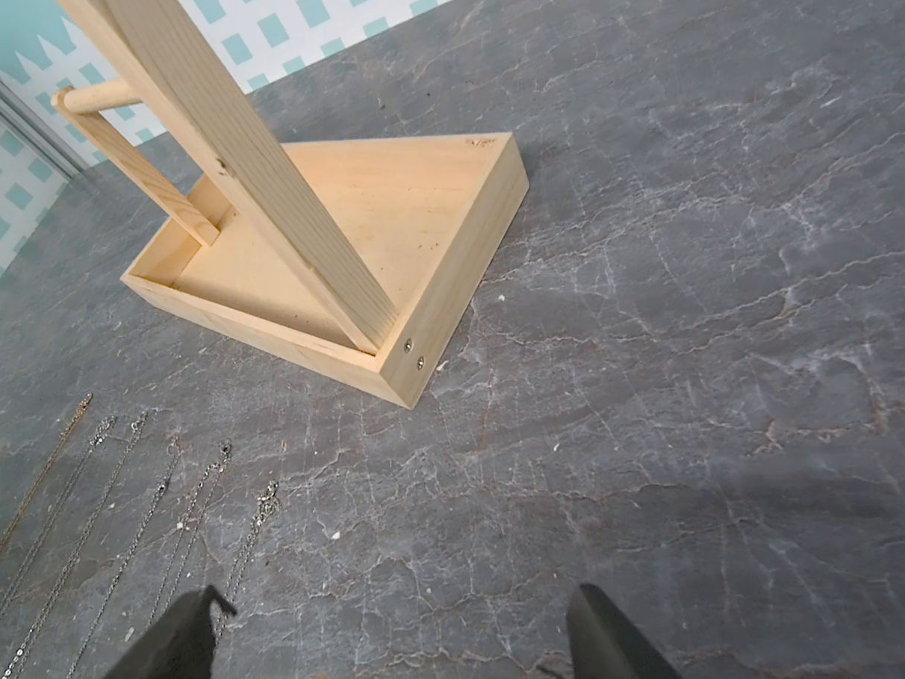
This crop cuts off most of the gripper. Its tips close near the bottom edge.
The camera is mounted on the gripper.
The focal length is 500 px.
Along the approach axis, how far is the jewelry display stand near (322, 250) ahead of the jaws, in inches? The jewelry display stand near (322, 250) lies ahead of the gripper tips, along the gripper axis, by 5.2 inches.
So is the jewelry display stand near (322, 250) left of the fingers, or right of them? The lateral correction needed for the jewelry display stand near (322, 250) is to the left.
